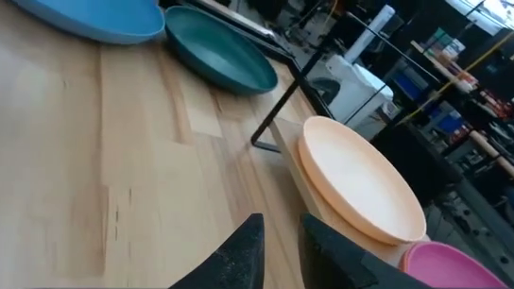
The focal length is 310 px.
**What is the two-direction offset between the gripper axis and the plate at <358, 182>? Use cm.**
Shift 11.2 centimeters right and 8.6 centimeters down.

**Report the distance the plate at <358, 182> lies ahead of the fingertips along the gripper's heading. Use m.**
About 0.244 meters, forward only.

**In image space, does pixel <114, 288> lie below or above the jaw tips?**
Pixel <114, 288> appears below the jaw tips in the photo.

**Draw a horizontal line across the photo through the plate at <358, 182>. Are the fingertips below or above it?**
The fingertips appear below the plate at <358, 182> in the photo.

